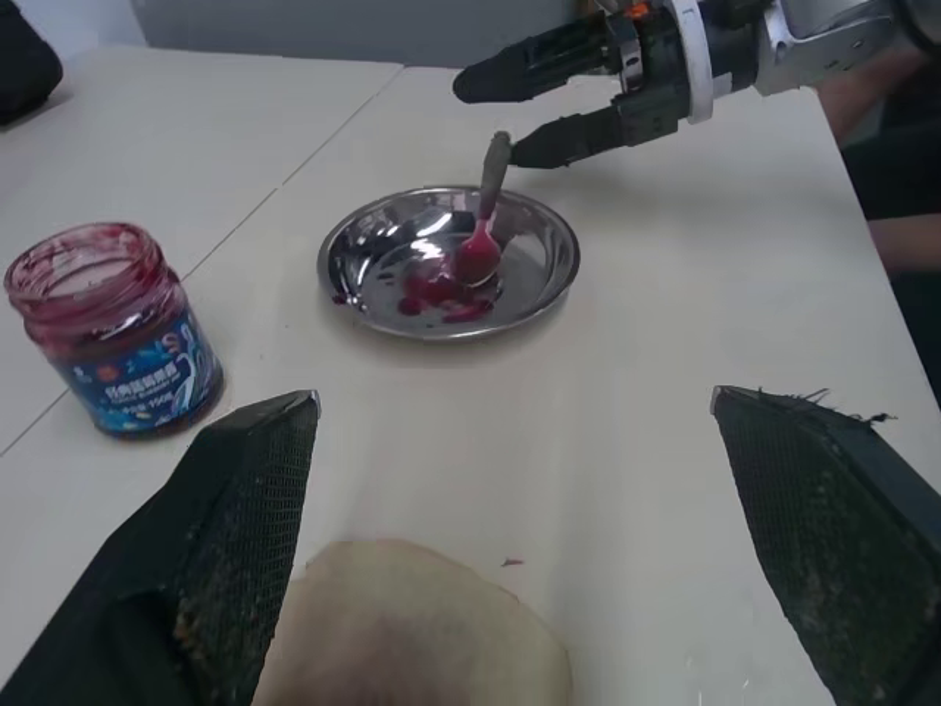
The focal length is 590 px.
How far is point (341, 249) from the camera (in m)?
0.32
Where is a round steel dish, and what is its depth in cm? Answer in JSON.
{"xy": [397, 241], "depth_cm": 34.1}
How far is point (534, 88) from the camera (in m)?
0.30
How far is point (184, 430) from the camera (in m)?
0.25
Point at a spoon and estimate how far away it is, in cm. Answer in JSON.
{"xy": [478, 256], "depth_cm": 32.1}
